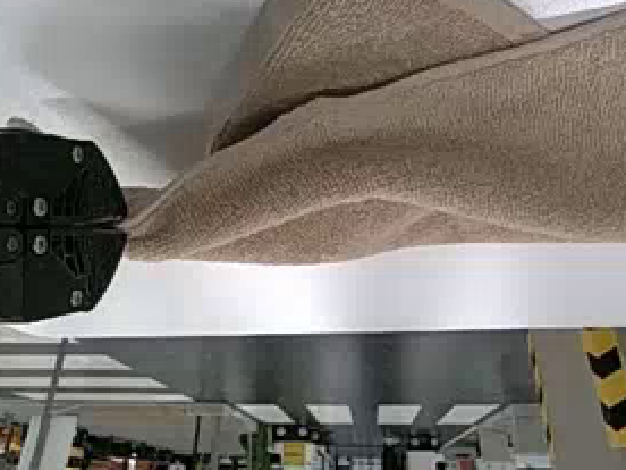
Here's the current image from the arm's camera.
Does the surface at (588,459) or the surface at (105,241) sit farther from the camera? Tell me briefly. Farther: the surface at (588,459)
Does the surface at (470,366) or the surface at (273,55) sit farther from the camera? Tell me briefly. Farther: the surface at (470,366)
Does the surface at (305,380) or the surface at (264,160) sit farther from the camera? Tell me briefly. Farther: the surface at (305,380)
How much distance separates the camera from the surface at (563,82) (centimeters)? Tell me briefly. 20.9 cm from the camera.
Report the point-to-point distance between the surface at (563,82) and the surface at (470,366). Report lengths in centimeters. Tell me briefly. Just about 449.9 cm.
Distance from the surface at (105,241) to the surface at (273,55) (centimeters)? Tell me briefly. Roughly 9.6 cm in a straight line.
